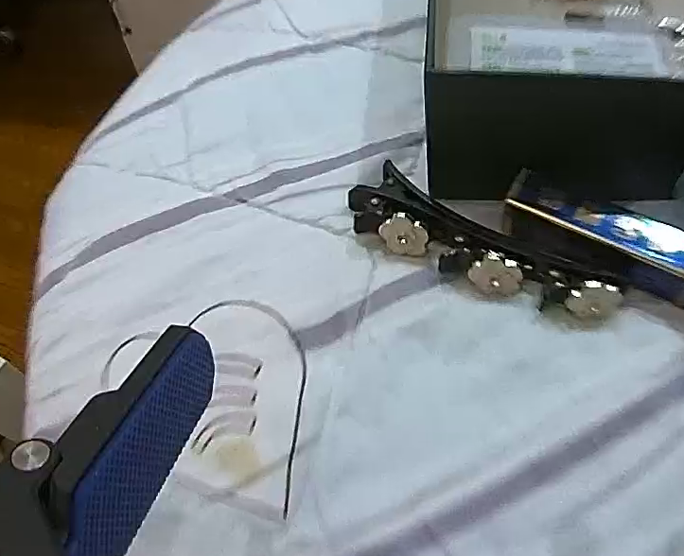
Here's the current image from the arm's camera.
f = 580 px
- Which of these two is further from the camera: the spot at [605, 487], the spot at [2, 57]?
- The spot at [2, 57]
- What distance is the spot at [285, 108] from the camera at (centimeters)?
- 22.8 cm
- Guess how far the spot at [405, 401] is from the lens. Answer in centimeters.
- 16.0 cm
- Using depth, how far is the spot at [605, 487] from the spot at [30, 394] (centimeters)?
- 18.1 cm
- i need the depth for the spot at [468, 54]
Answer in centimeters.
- 18.8 cm
